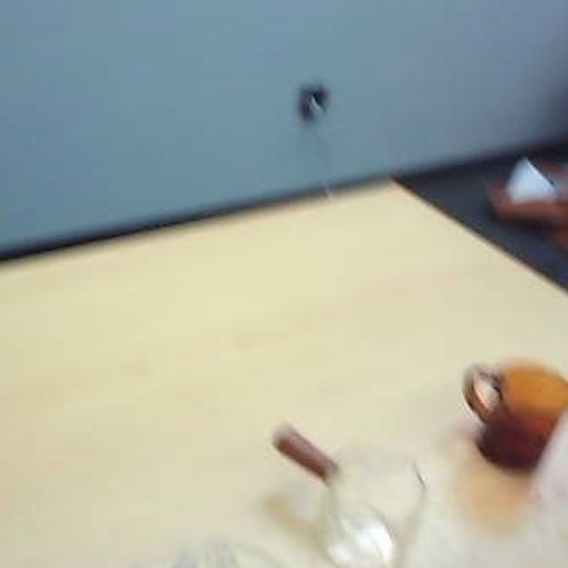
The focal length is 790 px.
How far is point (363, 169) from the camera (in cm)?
251.2
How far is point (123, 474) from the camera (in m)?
0.545
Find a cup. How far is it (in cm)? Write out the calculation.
Pixel: (518, 400)
Edges: (520, 363), (520, 467)
Size in pixels = 467 − 363 = 104 px
Physical size ≈ 7.6 cm
Distance = focal length × physical size / size in pixels = 790 × 7.6 / 104 = 57.7 cm
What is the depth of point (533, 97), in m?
2.759
